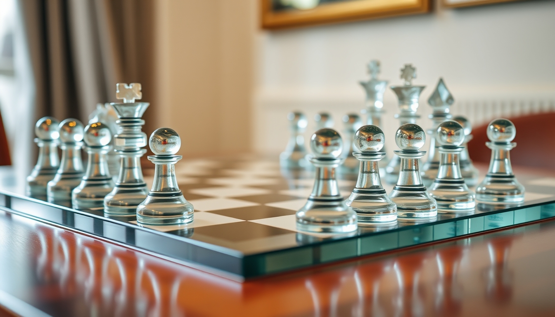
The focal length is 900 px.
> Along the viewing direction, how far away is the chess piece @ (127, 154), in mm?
504 millimetres
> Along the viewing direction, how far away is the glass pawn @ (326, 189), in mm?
434 millimetres
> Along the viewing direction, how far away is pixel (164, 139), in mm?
465 millimetres
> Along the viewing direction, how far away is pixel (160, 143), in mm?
465 millimetres
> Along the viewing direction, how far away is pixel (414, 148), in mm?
481 millimetres
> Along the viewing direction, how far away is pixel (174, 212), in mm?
451 millimetres
